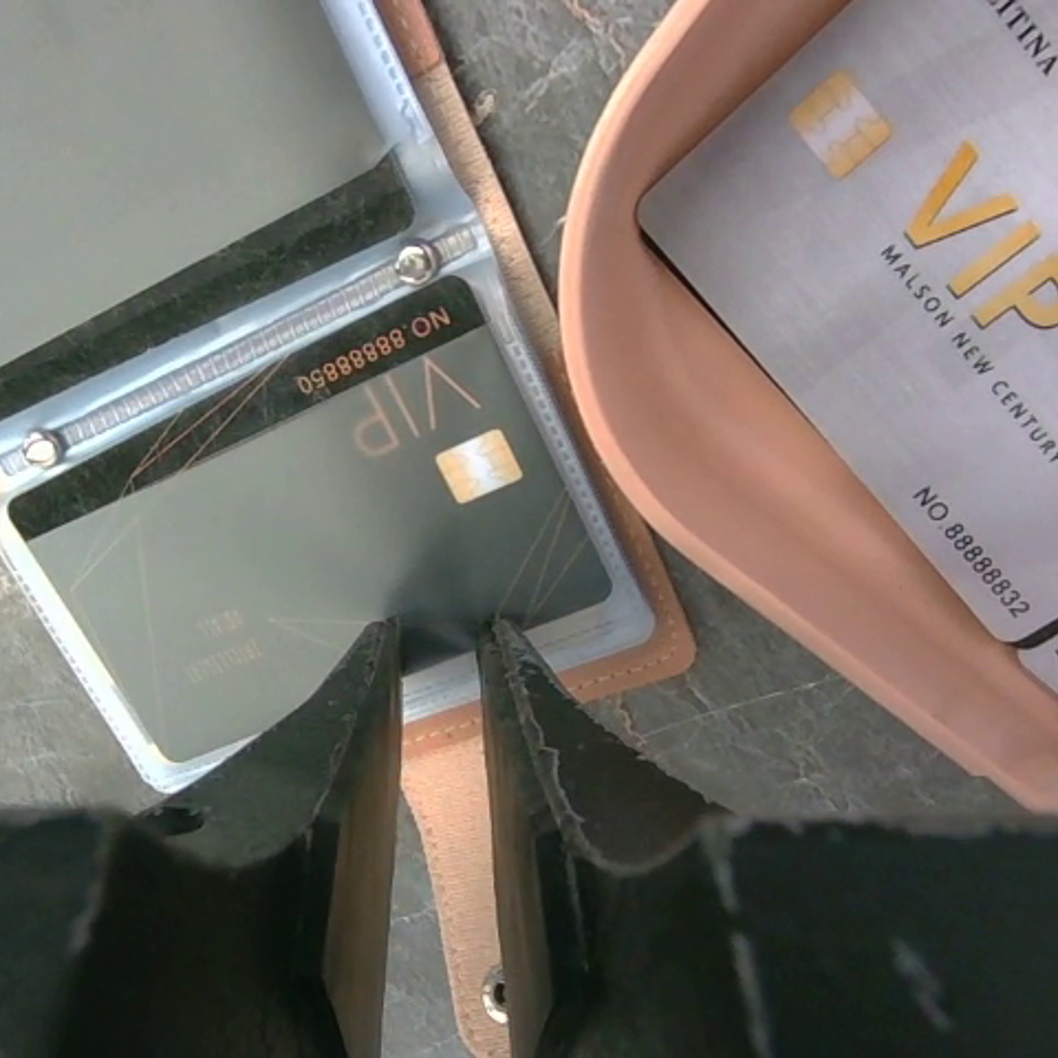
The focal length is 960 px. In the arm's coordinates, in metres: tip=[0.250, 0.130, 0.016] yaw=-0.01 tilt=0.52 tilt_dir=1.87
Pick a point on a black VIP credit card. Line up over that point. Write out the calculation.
Black VIP credit card: at (309, 519)
Where the gripper would land: (448, 625)
Offset right in the image ≈ -0.022 m
Offset up in the image ≈ 0.018 m
Image right, in the arm's axes = (cos(yaw), sin(yaw)) = (cos(-0.01), sin(-0.01)) = (1.000, -0.010)
Image up, in the arm's axes = (-sin(yaw), cos(yaw)) = (0.010, 1.000)
Move = offset right * image right + offset up * image up = -0.022 * (1.000, -0.010) + 0.018 * (0.010, 1.000) = (-0.022, 0.018) m
Goal = tip + move = (0.250, 0.130) + (-0.022, 0.018) = (0.228, 0.148) m
Distance to move = sqrt((-0.022)^2 + 0.018^2) = 0.028 m
Lined up before the move (within 0.02 m)? 0.028 >= 0.02, so no
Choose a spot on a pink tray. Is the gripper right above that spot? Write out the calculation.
Pink tray: at (671, 419)
Where the gripper would land: (448, 625)
Offset right in the image ≈ 0.032 m
Offset up in the image ≈ 0.039 m
Image right, in the arm's axes = (cos(yaw), sin(yaw)) = (cos(-0.01), sin(-0.01)) = (1.000, -0.010)
Image up, in the arm's axes = (-sin(yaw), cos(yaw)) = (0.010, 1.000)
Move = offset right * image right + offset up * image up = 0.032 * (1.000, -0.010) + 0.039 * (0.010, 1.000) = (0.032, 0.039) m
Goal = tip + move = (0.250, 0.130) + (0.032, 0.039) = (0.282, 0.169) m
Distance to move = sqrt(0.032^2 + 0.039^2) = 0.050 m
Lined up (within 0.02 m)? 0.050 >= 0.02, so no
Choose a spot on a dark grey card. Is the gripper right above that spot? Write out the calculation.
Dark grey card: at (54, 199)
Where the gripper would land: (448, 625)
Offset right in the image ≈ -0.058 m
Offset up in the image ≈ 0.064 m
Image right, in the arm's axes = (cos(yaw), sin(yaw)) = (cos(-0.01), sin(-0.01)) = (1.000, -0.010)
Image up, in the arm's axes = (-sin(yaw), cos(yaw)) = (0.010, 1.000)
Move = offset right * image right + offset up * image up = -0.058 * (1.000, -0.010) + 0.064 * (0.010, 1.000) = (-0.057, 0.065) m
Goal = tip + move = (0.250, 0.130) + (-0.057, 0.065) = (0.193, 0.195) m
Distance to move = sqrt((-0.057)^2 + 0.065^2) = 0.086 m
Lined up (within 0.02 m)? 0.086 >= 0.02, so no
